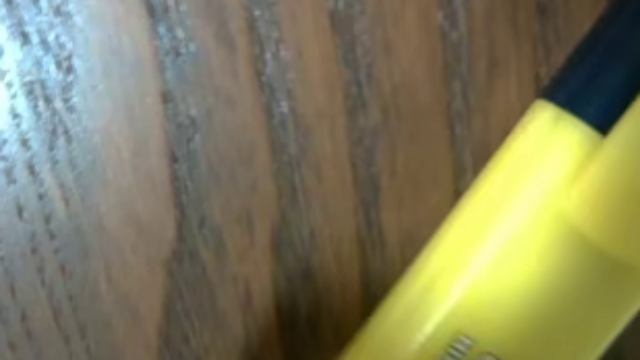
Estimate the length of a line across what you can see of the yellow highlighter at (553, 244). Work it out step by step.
Physical size ≈ 2.4 cm
Endpoints: (477, 181), (634, 312)
Size in the image = √((634 - 477)² + (312 - 181)²) = 204 px
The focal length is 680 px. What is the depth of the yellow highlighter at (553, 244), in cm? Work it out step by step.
Depth = focal length × physical size / size in the image = 680 × 2.4 / 204 = 8.0 cm
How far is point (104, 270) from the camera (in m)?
0.087
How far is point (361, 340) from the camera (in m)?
0.083
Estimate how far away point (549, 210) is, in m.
0.075
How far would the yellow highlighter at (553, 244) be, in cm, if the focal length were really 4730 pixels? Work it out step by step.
Depth = focal length × physical size / size in the image = 4730 × 2.4 / 204 = 55.6 cm
